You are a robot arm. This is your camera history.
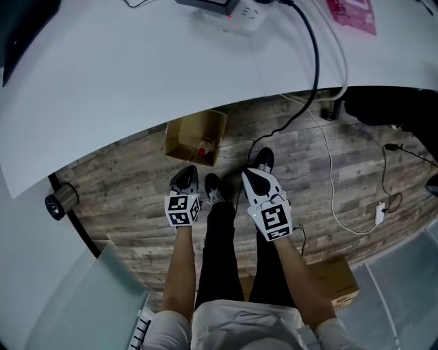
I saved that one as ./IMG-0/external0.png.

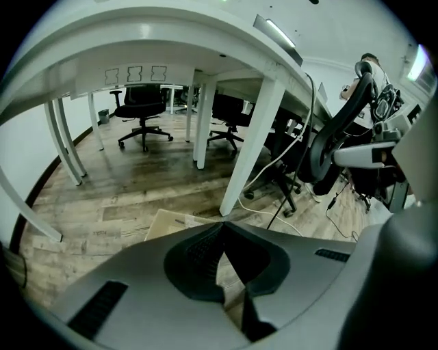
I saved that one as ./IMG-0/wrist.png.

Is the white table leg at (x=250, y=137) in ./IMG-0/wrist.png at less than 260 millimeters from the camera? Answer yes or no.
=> No
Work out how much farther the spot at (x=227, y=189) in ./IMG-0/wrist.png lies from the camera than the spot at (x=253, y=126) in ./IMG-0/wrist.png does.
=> 206 millimeters
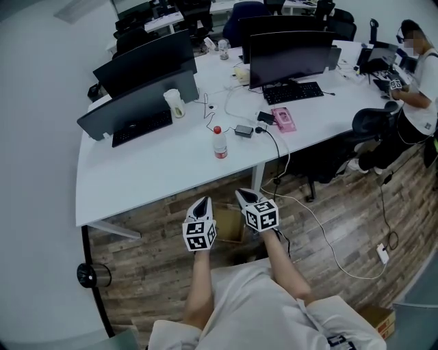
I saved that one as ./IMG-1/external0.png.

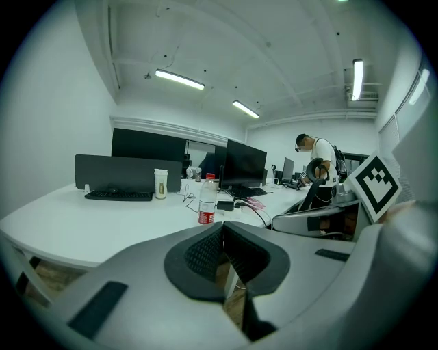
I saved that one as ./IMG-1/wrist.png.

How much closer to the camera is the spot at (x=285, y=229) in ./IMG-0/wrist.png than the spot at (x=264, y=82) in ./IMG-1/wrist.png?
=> 1601 millimeters
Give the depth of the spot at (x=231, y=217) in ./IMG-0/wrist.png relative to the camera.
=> 624 millimeters
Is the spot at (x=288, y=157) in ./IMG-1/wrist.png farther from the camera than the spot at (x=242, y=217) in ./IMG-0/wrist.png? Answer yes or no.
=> Yes
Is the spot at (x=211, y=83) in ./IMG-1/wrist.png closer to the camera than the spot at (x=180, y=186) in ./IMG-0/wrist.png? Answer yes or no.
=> No
